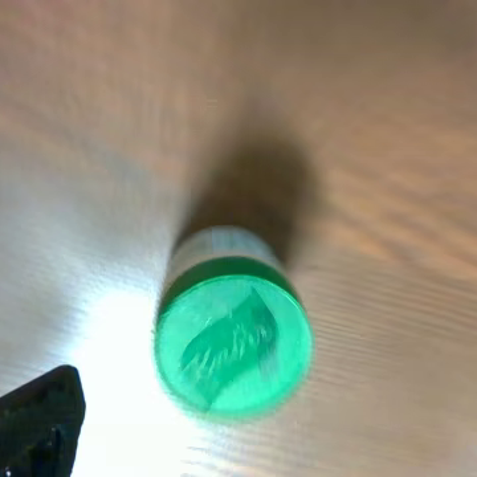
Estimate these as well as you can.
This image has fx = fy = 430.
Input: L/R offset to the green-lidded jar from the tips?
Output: Left by 1.7 cm.
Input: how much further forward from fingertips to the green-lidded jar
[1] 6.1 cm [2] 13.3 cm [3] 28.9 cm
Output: 1
